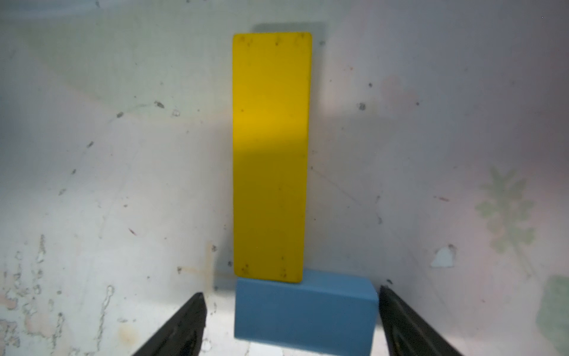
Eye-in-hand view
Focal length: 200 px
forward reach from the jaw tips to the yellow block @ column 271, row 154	10 mm
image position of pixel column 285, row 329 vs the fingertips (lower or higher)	lower
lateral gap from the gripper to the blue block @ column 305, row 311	right: 8 mm
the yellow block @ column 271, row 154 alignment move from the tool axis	left: 6 mm, up: 63 mm
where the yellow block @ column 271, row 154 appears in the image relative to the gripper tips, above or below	above
